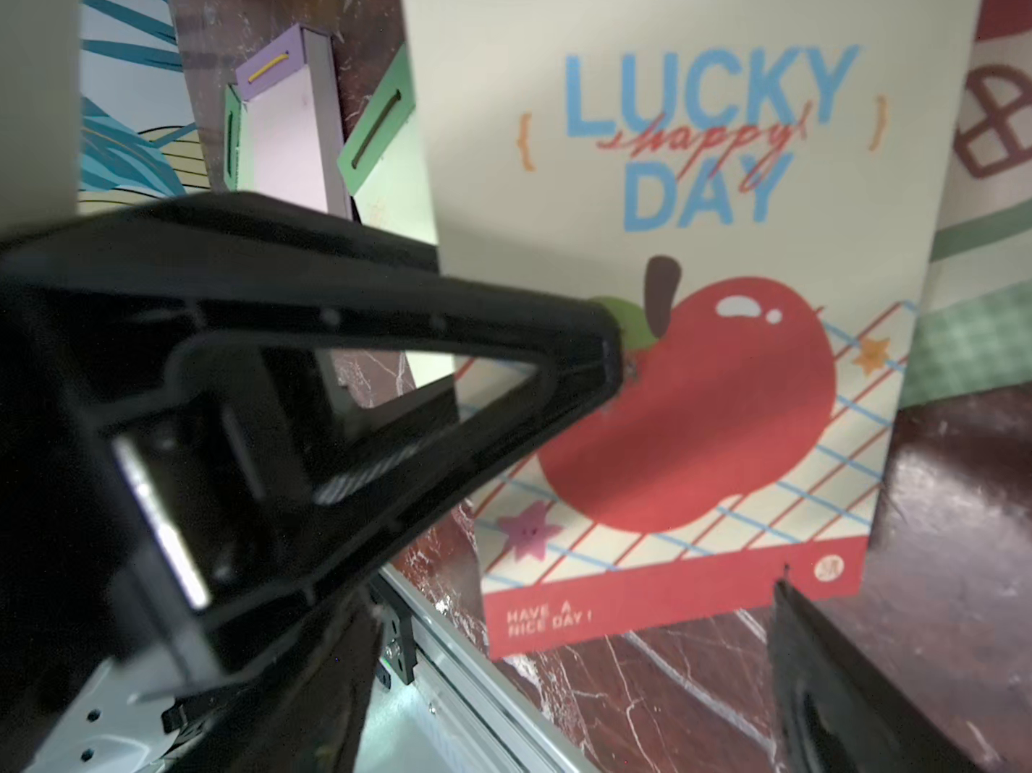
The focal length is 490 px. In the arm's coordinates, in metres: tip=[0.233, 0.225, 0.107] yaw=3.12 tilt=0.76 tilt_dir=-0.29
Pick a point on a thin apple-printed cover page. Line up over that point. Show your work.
Thin apple-printed cover page: pixel (687, 135)
Where the gripper would land: (686, 504)
Gap right in the picture ≈ 0.002 m
Gap up in the picture ≈ 0.083 m
Picture right, in the arm's axes = (cos(yaw), sin(yaw)) = (cos(3.12), sin(3.12)) = (-1.000, 0.022)
Picture up, in the arm's axes = (-sin(yaw), cos(yaw)) = (-0.022, -1.000)
Move = gap right · picture right + gap up · picture up = 0.002 · (-1.000, 0.022) + 0.083 · (-0.022, -1.000) = (-0.004, -0.083) m
Target = tip + move = (0.233, 0.225) + (-0.004, -0.083) = (0.229, 0.142) m
Distance to move = √((-0.004)² + (-0.083)²) = 0.083 m
Lined up before moving (within 0.02 m)? 0.083 ≥ 0.02, so no
